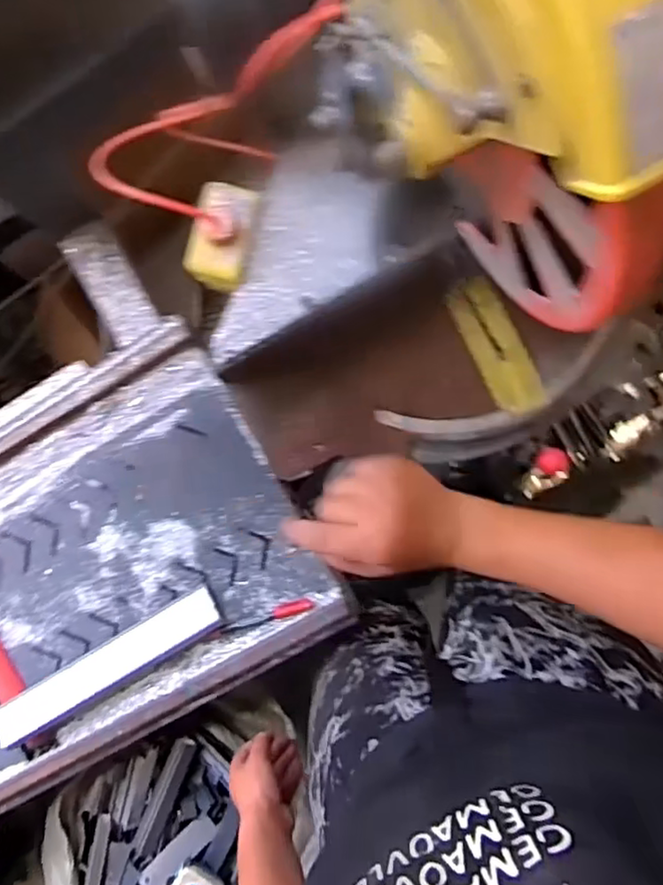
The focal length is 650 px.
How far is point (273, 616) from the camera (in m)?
0.758
